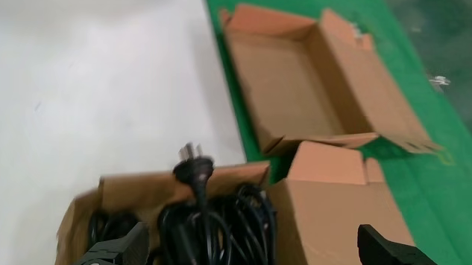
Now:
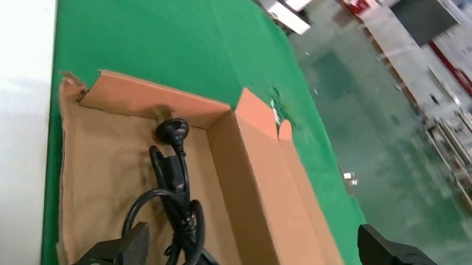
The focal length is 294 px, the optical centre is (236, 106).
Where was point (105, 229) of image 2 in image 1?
[254, 86]
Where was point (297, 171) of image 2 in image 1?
[379, 70]
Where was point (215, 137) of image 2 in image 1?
[308, 44]
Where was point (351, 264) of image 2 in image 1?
[435, 135]
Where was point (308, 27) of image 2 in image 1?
out of view
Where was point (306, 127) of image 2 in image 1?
[389, 41]
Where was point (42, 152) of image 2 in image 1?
[216, 51]
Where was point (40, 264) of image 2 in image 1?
[230, 96]
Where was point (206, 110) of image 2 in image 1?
[300, 24]
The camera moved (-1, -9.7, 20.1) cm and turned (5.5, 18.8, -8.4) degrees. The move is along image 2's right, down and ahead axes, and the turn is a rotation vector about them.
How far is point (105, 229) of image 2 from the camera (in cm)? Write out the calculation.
Same point in image 1: (254, 86)
Lens distortion: small
Without the rotation = (254, 86) rotated by (-5.5, -18.8, 8.4) degrees = (157, 110)
Parallax in y = 110 - 229 = -119 px
Pixels from centre = 110 - 106 = 4 px
Depth = (focal length * move down - pixels from centre * move ahead) / parallax = (294 * (-9.7) - 4 * 20.1) / (-119) = (-2851.8 - 80.4) / (-119) = -2932.2 / (-119) = 24.6 cm
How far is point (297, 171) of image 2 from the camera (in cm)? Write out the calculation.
Same point in image 1: (379, 70)
Lens distortion: small
Without the rotation = (379, 70) rotated by (-5.5, -18.8, 8.4) degrees = (274, 113)
Parallax in y = 113 - 171 = -58 px
Pixels from centre = 113 - 106 = 7 px
Depth = (focal length * move down - pixels from centre * move ahead) / parallax = (294 * (-9.7) - 7 * 20.1) / (-58) = (-2851.8 - 140.7) / (-58) = -2992.5 / (-58) = 51.6 cm
